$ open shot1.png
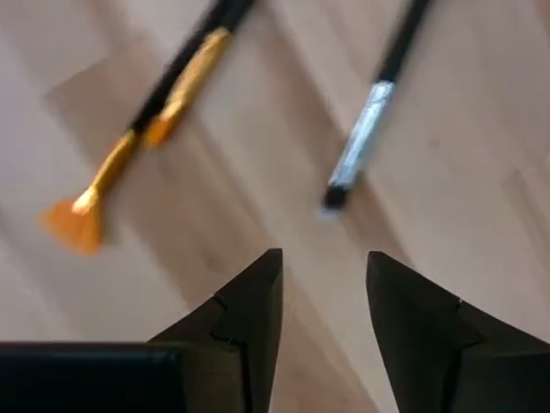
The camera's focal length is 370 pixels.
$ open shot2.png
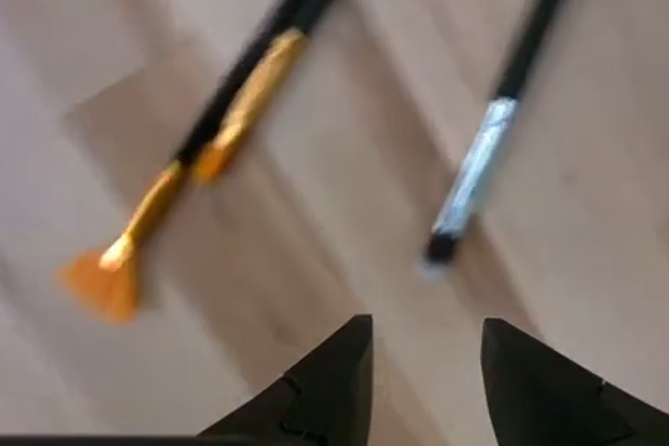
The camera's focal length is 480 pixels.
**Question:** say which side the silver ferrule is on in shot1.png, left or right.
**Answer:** right

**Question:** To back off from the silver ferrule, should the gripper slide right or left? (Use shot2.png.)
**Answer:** left

